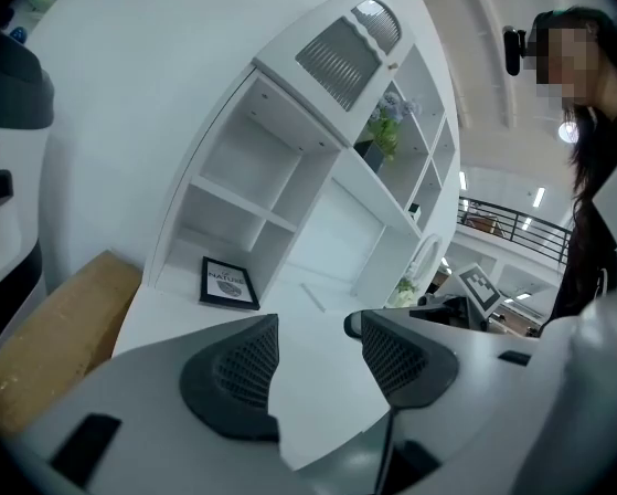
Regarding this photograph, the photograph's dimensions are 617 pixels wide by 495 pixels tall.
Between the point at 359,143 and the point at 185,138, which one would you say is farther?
the point at 359,143

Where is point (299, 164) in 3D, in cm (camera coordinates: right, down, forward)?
(-3.4, -29.9, 55.6)

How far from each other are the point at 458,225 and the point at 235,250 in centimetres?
506.4

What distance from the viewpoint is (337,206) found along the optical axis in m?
0.77

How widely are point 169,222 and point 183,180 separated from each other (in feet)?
0.29

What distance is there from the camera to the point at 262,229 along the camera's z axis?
592 millimetres

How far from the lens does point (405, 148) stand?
654 mm

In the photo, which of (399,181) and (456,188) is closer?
(399,181)

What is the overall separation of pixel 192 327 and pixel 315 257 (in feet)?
1.99

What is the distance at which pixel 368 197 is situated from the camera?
0.68 m

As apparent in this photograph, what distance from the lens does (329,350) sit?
451 mm

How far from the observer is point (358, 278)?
1.05m

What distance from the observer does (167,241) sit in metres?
0.30

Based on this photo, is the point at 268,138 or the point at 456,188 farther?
the point at 456,188

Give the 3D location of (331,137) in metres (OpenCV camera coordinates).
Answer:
(0.056, -0.274, 0.364)

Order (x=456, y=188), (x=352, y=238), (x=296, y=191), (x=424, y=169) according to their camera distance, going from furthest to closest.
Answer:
(x=456, y=188), (x=352, y=238), (x=424, y=169), (x=296, y=191)

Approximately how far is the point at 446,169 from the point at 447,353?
117.5cm

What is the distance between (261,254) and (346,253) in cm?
53.2

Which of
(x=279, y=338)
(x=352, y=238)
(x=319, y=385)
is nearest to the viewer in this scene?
(x=319, y=385)

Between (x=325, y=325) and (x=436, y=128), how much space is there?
3.415ft

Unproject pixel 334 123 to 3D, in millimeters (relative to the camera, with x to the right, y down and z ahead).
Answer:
(61, -295, 333)

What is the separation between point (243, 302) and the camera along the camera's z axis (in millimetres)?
416

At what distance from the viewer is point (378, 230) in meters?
0.99
